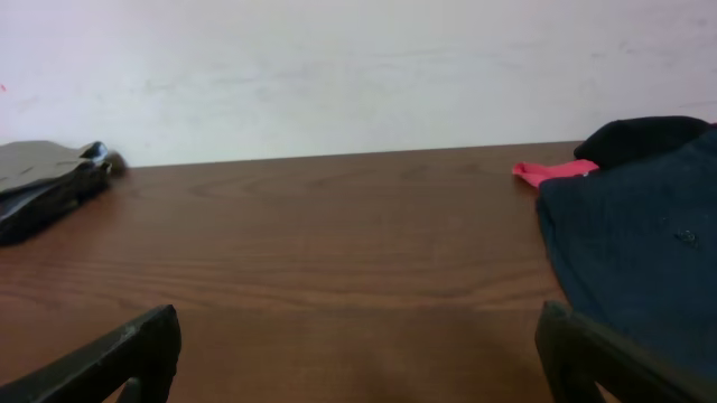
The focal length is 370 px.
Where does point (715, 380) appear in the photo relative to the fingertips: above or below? Below
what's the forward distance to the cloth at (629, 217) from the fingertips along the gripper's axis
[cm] 24.4 centimeters
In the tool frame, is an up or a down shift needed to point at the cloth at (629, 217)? Down
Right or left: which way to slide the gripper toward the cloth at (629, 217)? Right
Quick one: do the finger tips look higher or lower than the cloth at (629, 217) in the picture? Lower
